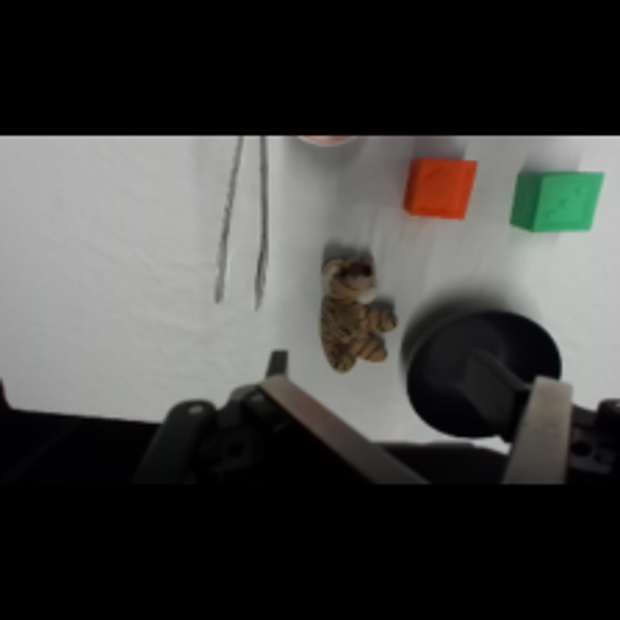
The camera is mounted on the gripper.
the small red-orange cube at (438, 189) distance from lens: 33.0 cm
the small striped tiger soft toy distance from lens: 36.6 cm
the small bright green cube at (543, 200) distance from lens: 32.4 cm
